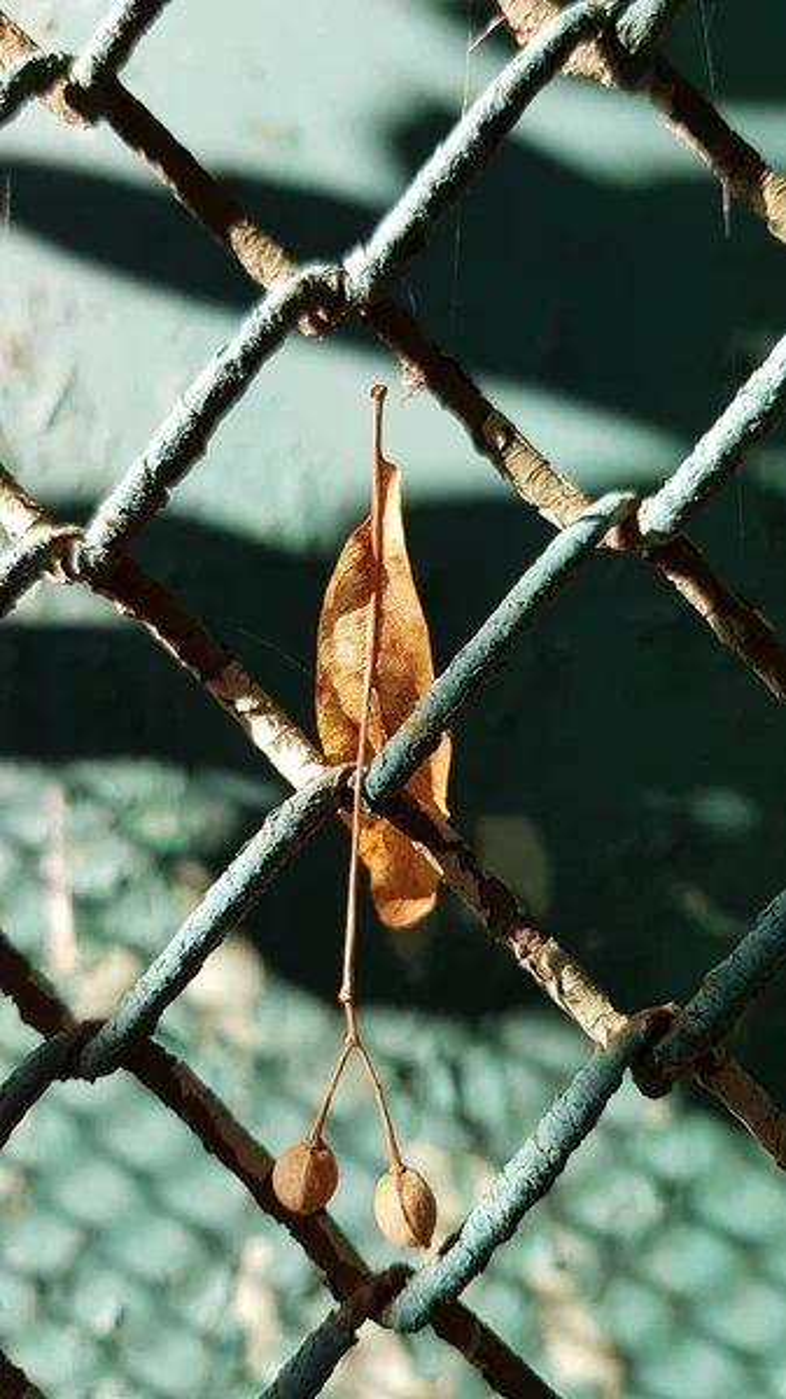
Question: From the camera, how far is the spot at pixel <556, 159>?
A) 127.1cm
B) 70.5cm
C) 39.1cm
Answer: C

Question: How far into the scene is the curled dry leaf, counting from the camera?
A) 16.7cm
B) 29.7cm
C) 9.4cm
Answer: B

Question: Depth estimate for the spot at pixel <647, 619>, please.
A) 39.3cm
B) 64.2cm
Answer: A

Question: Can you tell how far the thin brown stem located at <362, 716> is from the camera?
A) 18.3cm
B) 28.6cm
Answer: B

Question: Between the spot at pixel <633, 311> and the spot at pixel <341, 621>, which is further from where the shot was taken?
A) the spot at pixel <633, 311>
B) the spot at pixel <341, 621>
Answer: A

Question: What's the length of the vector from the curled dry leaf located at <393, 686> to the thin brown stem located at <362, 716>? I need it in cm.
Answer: 1.1cm

